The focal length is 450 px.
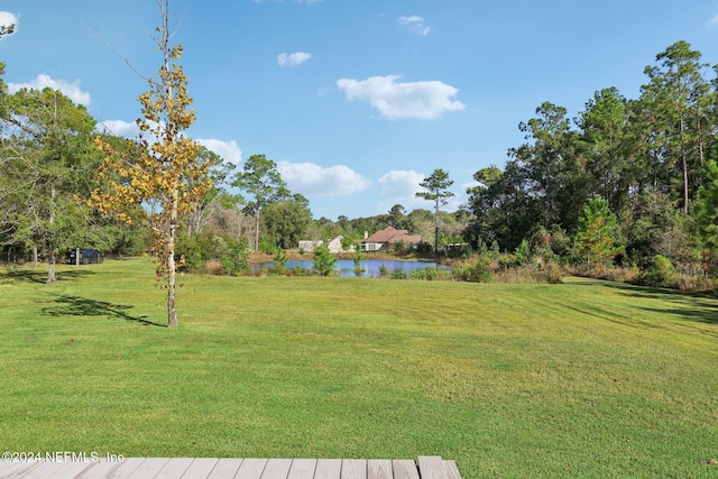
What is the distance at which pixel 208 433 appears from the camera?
3619 millimetres

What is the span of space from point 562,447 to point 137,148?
7.46 metres

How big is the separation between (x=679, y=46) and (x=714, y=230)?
2107 centimetres

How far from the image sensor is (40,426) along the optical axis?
3.70 m

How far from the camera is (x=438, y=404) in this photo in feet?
14.5

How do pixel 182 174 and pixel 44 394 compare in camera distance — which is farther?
pixel 182 174

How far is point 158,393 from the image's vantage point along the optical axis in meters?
4.56

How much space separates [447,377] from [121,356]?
4.31 m

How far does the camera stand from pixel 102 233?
754 inches

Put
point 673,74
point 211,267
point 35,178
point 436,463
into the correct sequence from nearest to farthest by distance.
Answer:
1. point 436,463
2. point 35,178
3. point 211,267
4. point 673,74

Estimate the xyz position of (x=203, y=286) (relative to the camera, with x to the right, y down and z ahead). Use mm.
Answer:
(-6011, 1823, 17234)

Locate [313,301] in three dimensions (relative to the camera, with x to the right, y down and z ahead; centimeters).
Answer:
(-132, 179, 1295)

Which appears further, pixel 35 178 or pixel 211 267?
pixel 211 267

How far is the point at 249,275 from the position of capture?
23.4 meters

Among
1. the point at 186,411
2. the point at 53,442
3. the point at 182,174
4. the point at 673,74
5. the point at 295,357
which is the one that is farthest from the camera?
the point at 673,74

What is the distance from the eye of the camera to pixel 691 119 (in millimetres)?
31109

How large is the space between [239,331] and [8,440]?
4484mm

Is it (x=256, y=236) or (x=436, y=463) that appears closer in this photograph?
(x=436, y=463)

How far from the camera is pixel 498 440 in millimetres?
3631

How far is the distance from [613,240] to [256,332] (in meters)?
24.2

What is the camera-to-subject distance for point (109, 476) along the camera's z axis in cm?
252

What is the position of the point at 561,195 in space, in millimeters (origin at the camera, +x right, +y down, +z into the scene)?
(17557, -3793, 38625)

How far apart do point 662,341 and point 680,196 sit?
30667 millimetres
